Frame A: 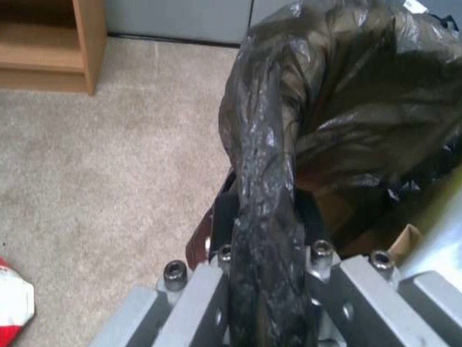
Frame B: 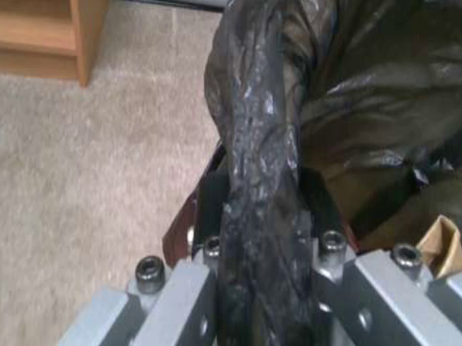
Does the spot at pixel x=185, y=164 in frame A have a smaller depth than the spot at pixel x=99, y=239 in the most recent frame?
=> Nope.
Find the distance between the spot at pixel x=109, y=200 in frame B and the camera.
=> Roughly 24.6 inches.
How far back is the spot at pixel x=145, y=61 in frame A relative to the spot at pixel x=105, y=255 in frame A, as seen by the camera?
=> Roughly 18.7 inches.
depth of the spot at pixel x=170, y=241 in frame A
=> Roughly 25.0 inches.
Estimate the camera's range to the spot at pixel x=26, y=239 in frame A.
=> Roughly 23.1 inches.
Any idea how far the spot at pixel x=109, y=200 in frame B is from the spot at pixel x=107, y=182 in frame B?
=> Roughly 1.3 inches.
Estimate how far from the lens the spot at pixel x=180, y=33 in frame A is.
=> Roughly 47.3 inches.
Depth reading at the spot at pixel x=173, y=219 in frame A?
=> Roughly 26.4 inches.
